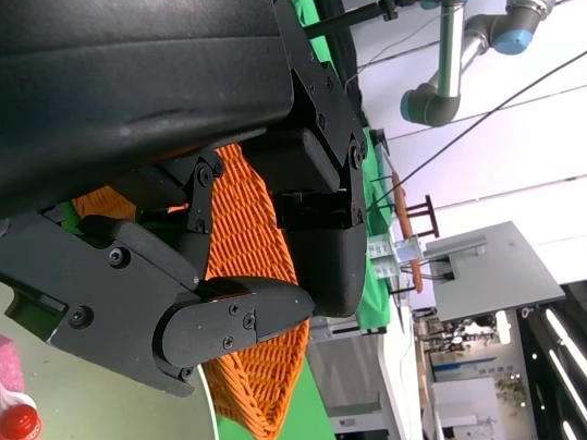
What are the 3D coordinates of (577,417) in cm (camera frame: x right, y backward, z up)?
(297.4, -427.5, -206.6)

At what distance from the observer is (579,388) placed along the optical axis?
4172 millimetres

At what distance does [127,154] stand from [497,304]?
4.360 feet

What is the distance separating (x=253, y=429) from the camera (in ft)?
0.97

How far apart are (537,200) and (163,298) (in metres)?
2.16

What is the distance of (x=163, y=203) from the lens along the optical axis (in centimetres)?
12.7

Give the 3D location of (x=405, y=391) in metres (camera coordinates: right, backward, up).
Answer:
(0.339, -1.261, -0.518)

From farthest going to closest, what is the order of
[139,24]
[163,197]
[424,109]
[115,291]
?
[424,109] → [163,197] → [115,291] → [139,24]

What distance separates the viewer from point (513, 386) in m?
4.33

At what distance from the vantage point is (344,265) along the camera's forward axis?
0.448 ft

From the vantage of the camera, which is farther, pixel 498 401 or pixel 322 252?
pixel 498 401

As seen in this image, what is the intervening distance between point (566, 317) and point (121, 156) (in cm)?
520.2

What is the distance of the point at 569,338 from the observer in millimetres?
4203

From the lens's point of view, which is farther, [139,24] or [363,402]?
[363,402]

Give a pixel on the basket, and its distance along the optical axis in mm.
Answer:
(247, 244), 444 mm

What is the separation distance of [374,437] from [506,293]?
1.944 ft

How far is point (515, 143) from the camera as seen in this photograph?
1.83m

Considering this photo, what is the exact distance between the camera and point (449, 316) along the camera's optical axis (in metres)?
1.26
